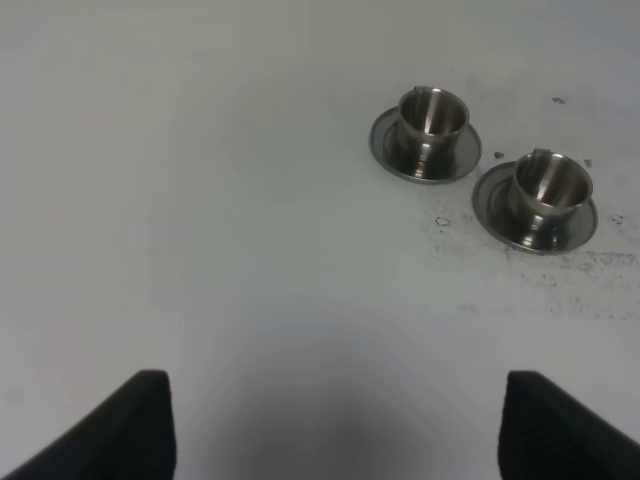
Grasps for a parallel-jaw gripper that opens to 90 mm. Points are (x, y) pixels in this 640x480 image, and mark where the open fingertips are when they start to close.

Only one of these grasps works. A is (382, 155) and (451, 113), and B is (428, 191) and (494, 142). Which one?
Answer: A

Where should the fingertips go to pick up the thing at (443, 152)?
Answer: [[375, 132], [472, 154]]

